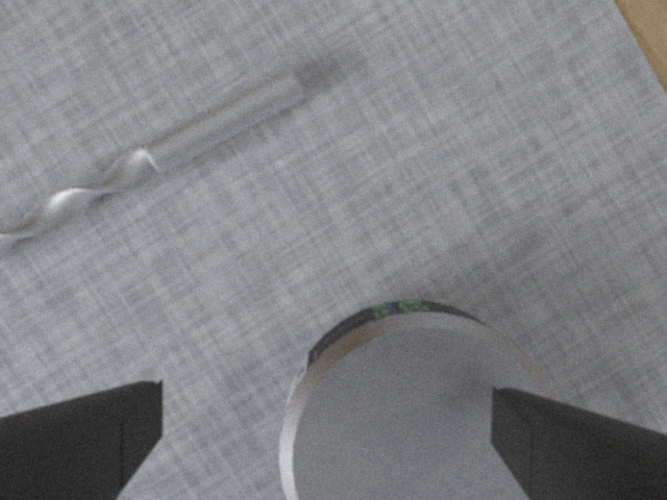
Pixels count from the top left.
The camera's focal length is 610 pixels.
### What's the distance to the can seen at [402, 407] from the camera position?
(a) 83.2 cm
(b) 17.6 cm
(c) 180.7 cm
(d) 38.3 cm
(b)

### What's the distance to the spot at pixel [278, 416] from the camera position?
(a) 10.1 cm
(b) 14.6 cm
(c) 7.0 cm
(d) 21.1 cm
(d)

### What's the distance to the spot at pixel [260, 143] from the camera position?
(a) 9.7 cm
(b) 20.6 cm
(b)

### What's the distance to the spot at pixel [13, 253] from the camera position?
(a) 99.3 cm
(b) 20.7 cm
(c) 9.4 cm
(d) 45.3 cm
(b)

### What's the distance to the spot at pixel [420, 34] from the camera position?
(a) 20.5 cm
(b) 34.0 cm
(a)

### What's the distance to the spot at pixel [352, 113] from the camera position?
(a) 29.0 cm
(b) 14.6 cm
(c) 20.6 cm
(c)

